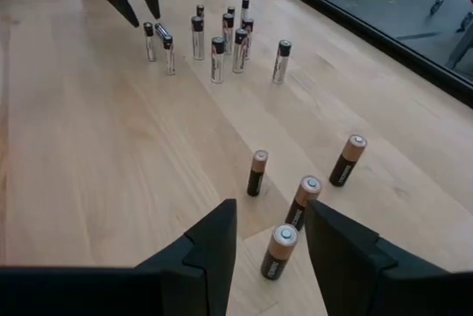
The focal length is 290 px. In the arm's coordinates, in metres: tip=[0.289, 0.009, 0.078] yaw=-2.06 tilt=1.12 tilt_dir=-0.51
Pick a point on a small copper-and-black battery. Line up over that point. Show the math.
Small copper-and-black battery: at (284, 238)
Going straight down, the gripper lands at: (257, 291)
Error right in the picture ≈ 0.010 m
Error up in the picture ≈ 0.010 m
Picture right, in the arm's axes = (cos(yaw), sin(yaw)) = (cos(-2.06), sin(-2.06)) = (-0.470, -0.883)
Picture up, in the arm's axes = (-sin(yaw), cos(yaw)) = (0.883, -0.470)
Move = error right * picture right + error up * picture up = 0.010 * (-0.470, -0.883) + 0.010 * (0.883, -0.470) = (0.004, -0.014) m
Target = tip + move = (0.289, 0.009) + (0.004, -0.014) = (0.293, -0.005) m
Distance to move = sqrt(0.004^2 + (-0.014)^2) = 0.015 m
Lined up to begin with (within 0.02 m)? 0.015 < 0.02, so yes
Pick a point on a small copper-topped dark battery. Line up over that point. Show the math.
Small copper-topped dark battery: at (356, 144)
Going straight down, the gripper lands at: (257, 291)
Error right in the picture ≈ 0.070 m
Error up in the picture ≈ 0.087 m
Picture right, in the arm's axes = (cos(yaw), sin(yaw)) = (cos(-2.06), sin(-2.06)) = (-0.470, -0.883)
Picture up, in the arm's axes = (-sin(yaw), cos(yaw)) = (0.883, -0.470)
Move = error right * picture right + error up * picture up = 0.070 * (-0.470, -0.883) + 0.087 * (0.883, -0.470) = (0.044, -0.103) m
Target = tip + move = (0.289, 0.009) + (0.044, -0.103) = (0.333, -0.094) m
Distance to move = sqrt(0.044^2 + (-0.103)^2) = 0.112 m
Lined up to begin with (within 0.02 m)? 0.112 >= 0.02, so no
